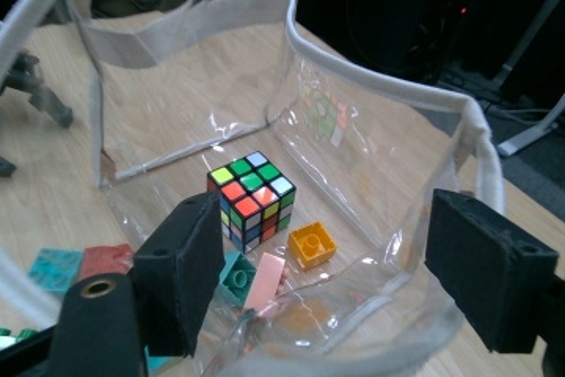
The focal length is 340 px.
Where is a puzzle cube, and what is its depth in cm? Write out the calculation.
Pixel: (258, 192)
Endpoints: (229, 163), (273, 232)
Span in pixels = sqrt((273 - 229)^2 + (232 - 163)^2) = 82 px
Real span: about 7.3 cm
Distance = focal length * real span / span in pixels = 340 * 7.3 / 82 = 30.3 cm
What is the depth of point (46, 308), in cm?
8.2
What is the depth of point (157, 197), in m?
0.328
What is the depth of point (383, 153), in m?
0.424
